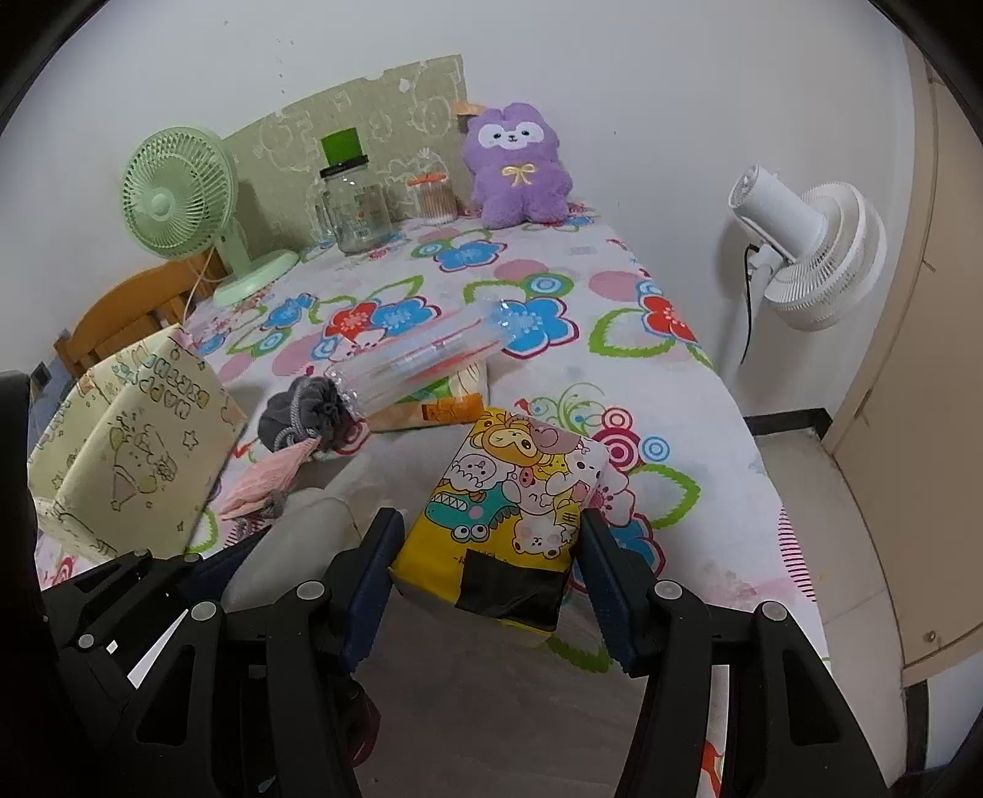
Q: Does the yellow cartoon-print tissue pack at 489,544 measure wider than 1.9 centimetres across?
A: yep
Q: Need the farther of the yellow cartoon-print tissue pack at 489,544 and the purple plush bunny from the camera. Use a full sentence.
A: Depth comparison of the yellow cartoon-print tissue pack at 489,544 and the purple plush bunny: the farther is the purple plush bunny.
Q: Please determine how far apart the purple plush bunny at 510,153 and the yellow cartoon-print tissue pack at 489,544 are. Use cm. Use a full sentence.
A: The yellow cartoon-print tissue pack at 489,544 lies at a distance from the purple plush bunny at 510,153 of about 49.3 centimetres.
